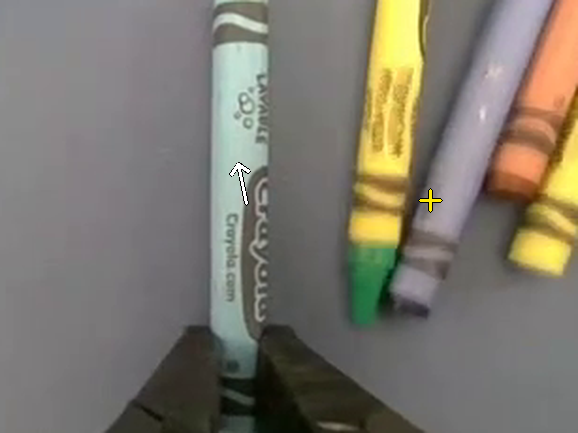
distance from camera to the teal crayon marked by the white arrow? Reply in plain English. The teal crayon marked by the white arrow is at a depth of 3.9 in.
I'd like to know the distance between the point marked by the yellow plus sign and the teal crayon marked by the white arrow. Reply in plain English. Measured point to point, the point marked by the yellow plus sign and the teal crayon marked by the white arrow are 1.3 in apart.
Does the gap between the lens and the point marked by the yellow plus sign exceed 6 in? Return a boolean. false
